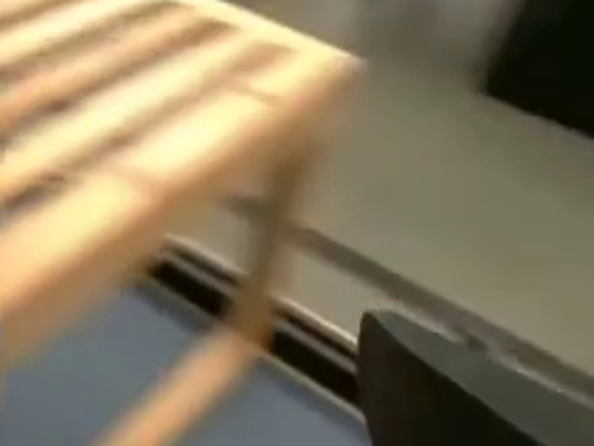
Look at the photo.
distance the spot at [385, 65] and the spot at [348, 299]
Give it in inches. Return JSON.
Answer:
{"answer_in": 44.8}
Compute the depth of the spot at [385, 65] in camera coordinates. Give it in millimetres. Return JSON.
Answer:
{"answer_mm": 2636}
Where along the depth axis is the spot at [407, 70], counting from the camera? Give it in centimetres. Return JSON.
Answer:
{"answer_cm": 264.4}
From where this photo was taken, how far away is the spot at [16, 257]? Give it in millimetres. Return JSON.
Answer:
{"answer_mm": 210}
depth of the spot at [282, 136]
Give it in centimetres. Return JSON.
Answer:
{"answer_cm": 31.4}
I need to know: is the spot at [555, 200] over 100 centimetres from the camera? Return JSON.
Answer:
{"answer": true}
